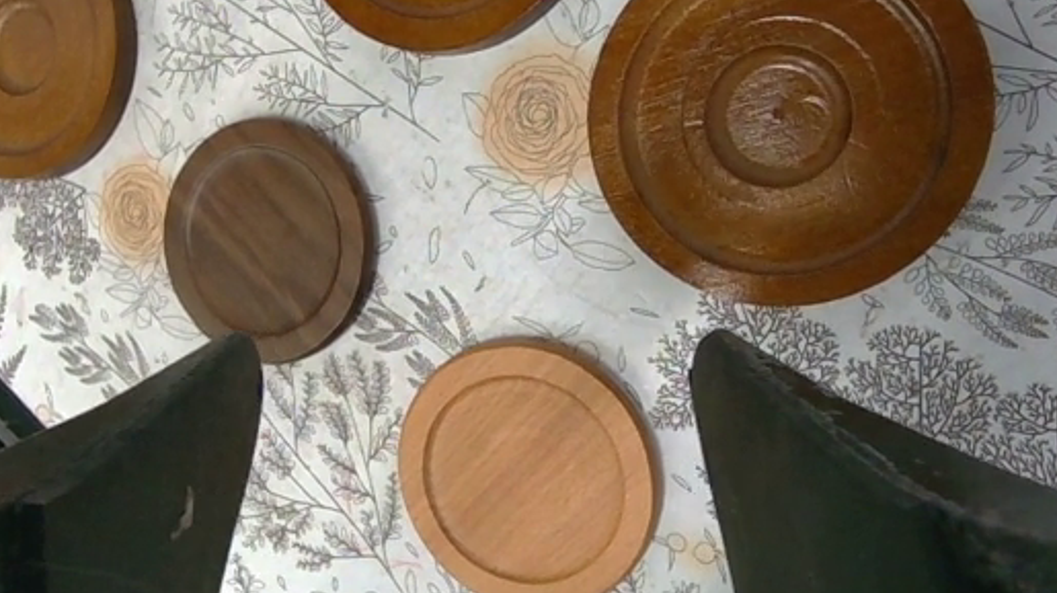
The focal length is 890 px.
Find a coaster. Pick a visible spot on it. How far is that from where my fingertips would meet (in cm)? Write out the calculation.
Where the fingertips would meet: pixel (475, 351), depth ~ 14.9 cm
Coaster: pixel (789, 113), depth ~ 25.3 cm
Ahead = object depth - fingertip depth = 25.3 - 14.9 = 10.4 cm
Right of the fingertips ~ 8.9 cm
Down from the fingertips ~ -5.5 cm
Distance = sqrt(ahead**2 + right**2 + down**2) = sqrt(10.4**2 + 8.9**2 + (-5.5)**2) = 14.8 cm
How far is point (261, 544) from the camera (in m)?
0.341
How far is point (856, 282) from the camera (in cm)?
24.5
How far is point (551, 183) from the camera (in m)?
0.288
